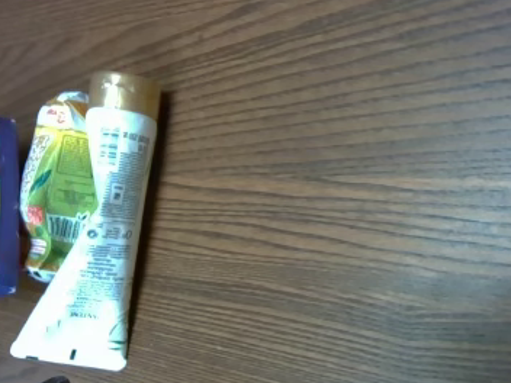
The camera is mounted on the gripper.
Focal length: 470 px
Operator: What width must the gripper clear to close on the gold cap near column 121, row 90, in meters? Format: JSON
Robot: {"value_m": 0.024}
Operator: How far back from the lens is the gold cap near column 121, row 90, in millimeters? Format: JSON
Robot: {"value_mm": 314}
